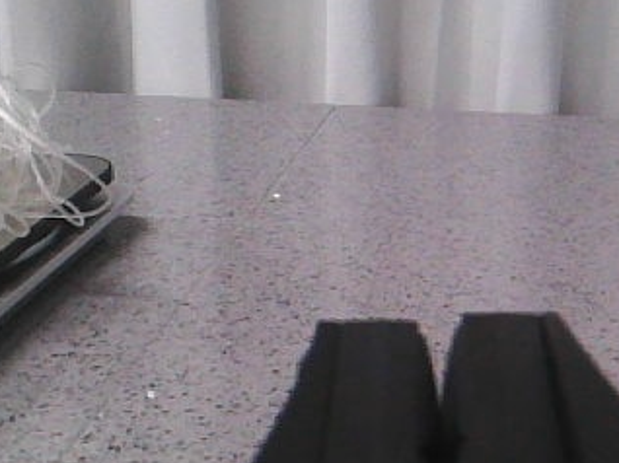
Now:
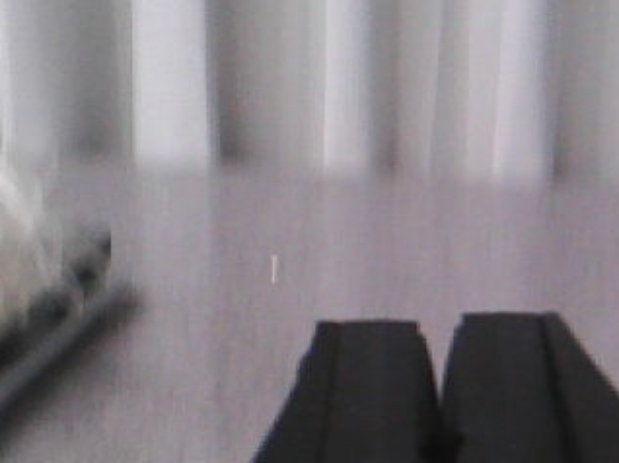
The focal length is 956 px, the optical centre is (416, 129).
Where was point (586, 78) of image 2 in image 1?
[592, 12]
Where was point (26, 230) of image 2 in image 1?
[25, 150]
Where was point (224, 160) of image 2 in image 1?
[226, 94]
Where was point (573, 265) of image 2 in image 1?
[577, 195]
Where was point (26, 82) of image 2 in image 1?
[25, 16]
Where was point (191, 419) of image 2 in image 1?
[194, 337]
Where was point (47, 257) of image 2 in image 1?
[48, 180]
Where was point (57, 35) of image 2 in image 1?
out of view
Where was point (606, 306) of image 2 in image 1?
[610, 233]
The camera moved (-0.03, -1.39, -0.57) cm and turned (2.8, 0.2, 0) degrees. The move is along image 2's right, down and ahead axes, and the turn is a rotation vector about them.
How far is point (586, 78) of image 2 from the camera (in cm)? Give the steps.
Same point in image 1: (592, 12)
Lens distortion: small
With the camera's turn undone = (592, 12) rotated by (-2.8, -0.2, 0) degrees = (588, 59)
Disparity in y = 59 - 78 = -19 px
Pixels from centre = 59 - 129 = -70 px
Depth = (focal length × move down - pixels from centre × move ahead) / disparity = (956 × (-1.39) - (-70) × (-0.57)) / (-19) = (-1328.84 - 39.9) / (-19) = -1368.74 / (-19) = 72.0 cm
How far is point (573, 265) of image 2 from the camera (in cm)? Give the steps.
Same point in image 1: (577, 195)
Lens distortion: small
With the camera's turn undone = (577, 195) rotated by (-2.8, -0.2, 0) degrees = (574, 242)
Disparity in y = 242 - 265 = -23 px
Pixels from centre = 242 - 129 = 113 px
Depth = (focal length × move down - pixels from centre × move ahead) / disparity = (956 × (-1.39) - 113 × (-0.57)) / (-23) = (-1328.84 - (-64.41)) / (-23) = -1264.43 / (-23) = 55.0 cm
